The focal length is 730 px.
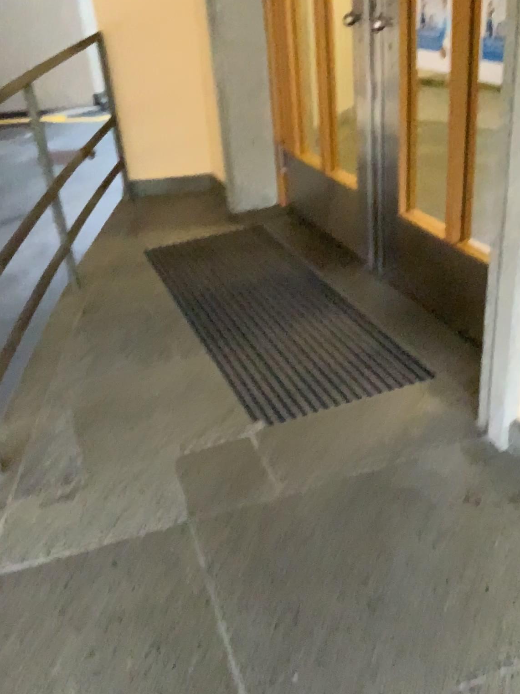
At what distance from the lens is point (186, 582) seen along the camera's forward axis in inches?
69.0

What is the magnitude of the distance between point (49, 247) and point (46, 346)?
426mm

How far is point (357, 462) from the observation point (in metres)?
2.08

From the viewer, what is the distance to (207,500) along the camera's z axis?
200cm

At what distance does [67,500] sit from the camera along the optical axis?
2.06 meters

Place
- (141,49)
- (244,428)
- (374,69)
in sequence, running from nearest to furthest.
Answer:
(244,428) < (374,69) < (141,49)

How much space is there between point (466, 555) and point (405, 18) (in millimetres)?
1825

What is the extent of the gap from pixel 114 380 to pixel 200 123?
2272 mm

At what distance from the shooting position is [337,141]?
3238 millimetres

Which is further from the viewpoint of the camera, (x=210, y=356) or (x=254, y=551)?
(x=210, y=356)

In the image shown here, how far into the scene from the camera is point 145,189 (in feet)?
14.7

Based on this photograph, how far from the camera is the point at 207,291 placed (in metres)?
3.20

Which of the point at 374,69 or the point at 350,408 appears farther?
the point at 374,69

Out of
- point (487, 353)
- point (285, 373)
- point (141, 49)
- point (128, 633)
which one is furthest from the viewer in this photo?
point (141, 49)

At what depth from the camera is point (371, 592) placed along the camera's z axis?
1669mm

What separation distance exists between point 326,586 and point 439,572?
0.27 metres

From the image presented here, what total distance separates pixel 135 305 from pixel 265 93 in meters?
1.42

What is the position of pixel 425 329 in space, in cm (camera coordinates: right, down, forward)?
(62, -7, 272)

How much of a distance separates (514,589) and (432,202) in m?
2.61

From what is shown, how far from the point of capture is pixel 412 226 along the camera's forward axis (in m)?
2.84

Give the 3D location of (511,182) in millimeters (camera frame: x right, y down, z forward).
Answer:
(597, -391, 1742)

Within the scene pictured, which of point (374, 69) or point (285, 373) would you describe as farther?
point (374, 69)

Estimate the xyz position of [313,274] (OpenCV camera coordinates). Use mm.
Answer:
(238, -323, 3272)
